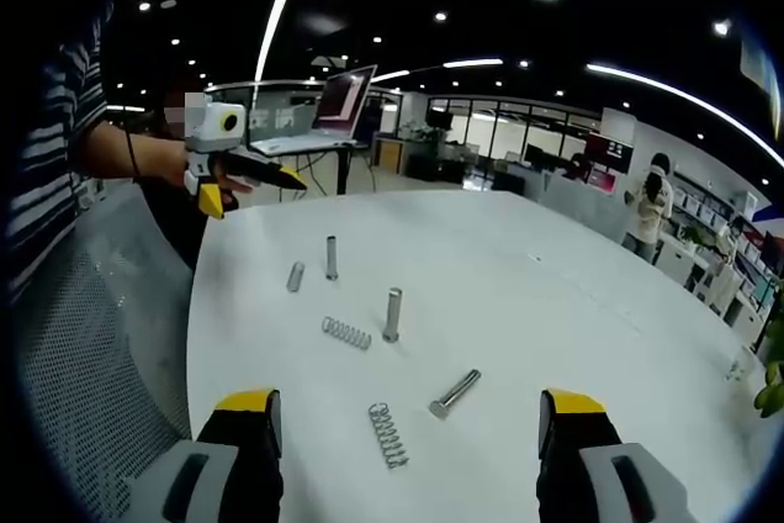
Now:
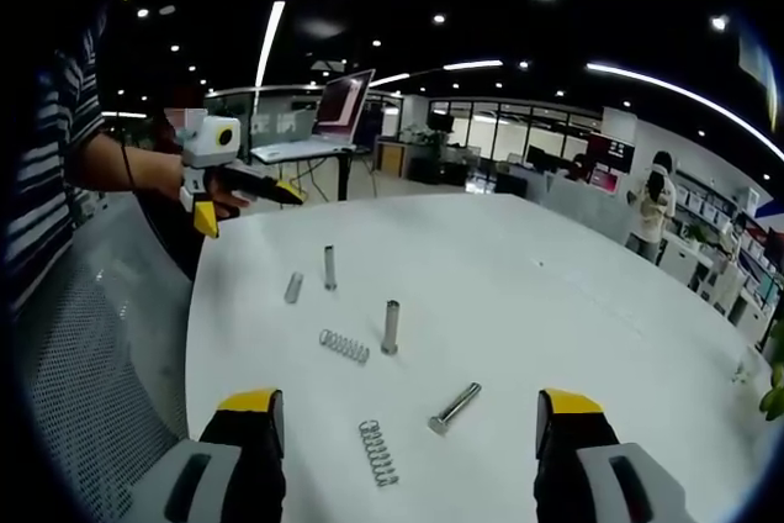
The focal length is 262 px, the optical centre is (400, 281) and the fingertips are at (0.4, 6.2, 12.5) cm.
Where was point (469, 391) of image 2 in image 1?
[469, 378]
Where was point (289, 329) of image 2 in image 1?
[290, 318]
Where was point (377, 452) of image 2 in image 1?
[387, 434]
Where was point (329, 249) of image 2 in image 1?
[332, 239]
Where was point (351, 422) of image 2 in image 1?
[359, 407]
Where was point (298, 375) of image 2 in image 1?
[300, 364]
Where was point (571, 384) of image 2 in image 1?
[571, 383]
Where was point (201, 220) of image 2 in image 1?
[206, 201]
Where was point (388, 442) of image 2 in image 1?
[397, 425]
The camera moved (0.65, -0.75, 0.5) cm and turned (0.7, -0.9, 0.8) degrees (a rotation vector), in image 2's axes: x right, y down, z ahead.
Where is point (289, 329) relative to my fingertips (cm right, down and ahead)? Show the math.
Same point in image 1: (290, 318)
Lens distortion: small
Without the rotation = (290, 318) rotated by (-0.7, 0.9, -0.8) degrees = (295, 323)
Shift in x = 295 - 289 = 6 px, too small to triangulate
Estimated depth ~ 26.6 cm
Right of the camera ~ -12.3 cm
Down from the camera ~ 5.4 cm
Offset = (right, down, depth) - fingertips = (-12.3, 5.4, 26.6) - (0.4, 6.2, 12.5) = (-12.7, -0.8, 14.1) cm
Between the fingers? no
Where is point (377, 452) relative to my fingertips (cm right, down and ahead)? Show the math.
Same point in image 1: (387, 434)
Lens distortion: too large to triangulate
Estimated depth ~ 16.4 cm
Right of the camera ~ -1.7 cm
Down from the camera ~ 12.7 cm
Offset = (right, down, depth) - fingertips = (-1.7, 12.7, 16.4) - (0.4, 6.2, 12.5) = (-2.1, 6.5, 3.9) cm
Between the fingers? no
